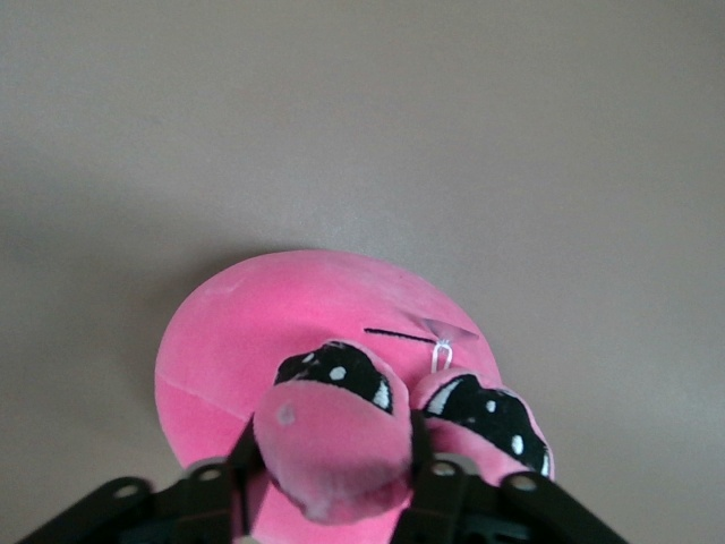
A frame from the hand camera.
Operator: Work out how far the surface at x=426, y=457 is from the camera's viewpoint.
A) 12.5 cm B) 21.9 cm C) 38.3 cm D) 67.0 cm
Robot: A
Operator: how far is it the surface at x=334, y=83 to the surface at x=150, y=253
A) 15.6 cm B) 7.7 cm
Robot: A
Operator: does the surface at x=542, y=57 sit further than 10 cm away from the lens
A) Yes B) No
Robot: A
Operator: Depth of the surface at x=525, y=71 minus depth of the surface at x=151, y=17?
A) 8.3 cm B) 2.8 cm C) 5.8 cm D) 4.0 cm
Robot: C
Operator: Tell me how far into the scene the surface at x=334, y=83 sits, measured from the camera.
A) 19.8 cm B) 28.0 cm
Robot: B
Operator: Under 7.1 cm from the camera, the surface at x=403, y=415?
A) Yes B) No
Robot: B
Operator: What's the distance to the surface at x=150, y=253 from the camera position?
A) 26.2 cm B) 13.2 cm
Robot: A
